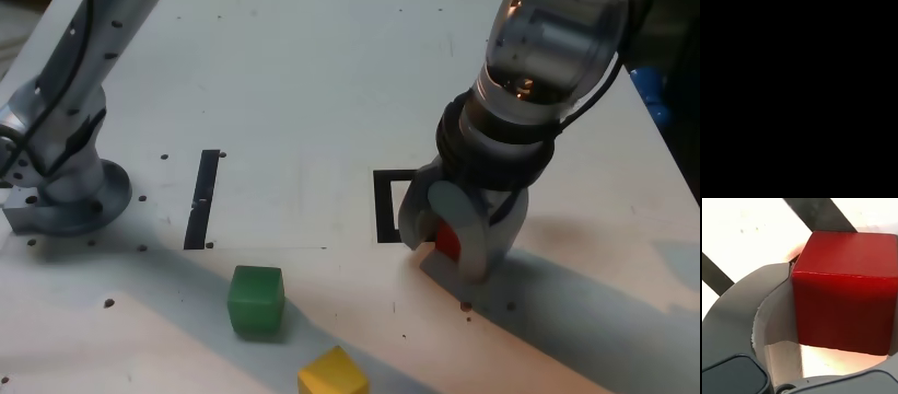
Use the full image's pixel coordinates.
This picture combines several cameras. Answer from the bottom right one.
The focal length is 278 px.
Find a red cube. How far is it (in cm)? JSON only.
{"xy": [847, 291], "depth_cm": 10.2}
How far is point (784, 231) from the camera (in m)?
0.142
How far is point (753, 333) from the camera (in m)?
0.081
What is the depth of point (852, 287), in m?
0.100
